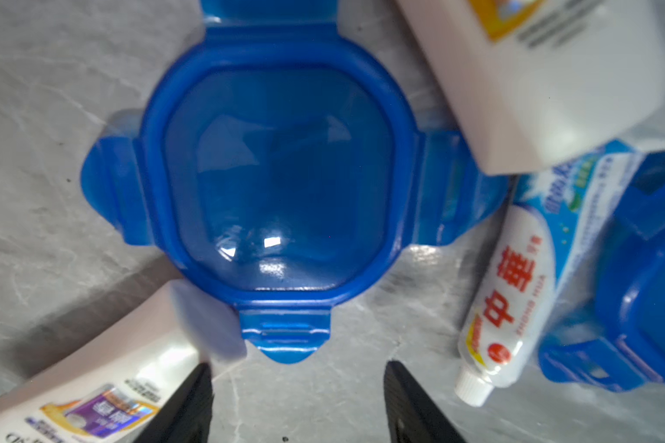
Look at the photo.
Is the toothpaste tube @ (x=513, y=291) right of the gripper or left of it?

right

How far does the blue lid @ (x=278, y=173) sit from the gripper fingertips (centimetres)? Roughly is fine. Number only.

6

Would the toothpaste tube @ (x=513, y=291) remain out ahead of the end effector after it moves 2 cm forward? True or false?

False

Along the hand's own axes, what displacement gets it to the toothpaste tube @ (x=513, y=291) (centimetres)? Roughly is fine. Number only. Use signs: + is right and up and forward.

7, 3, 1

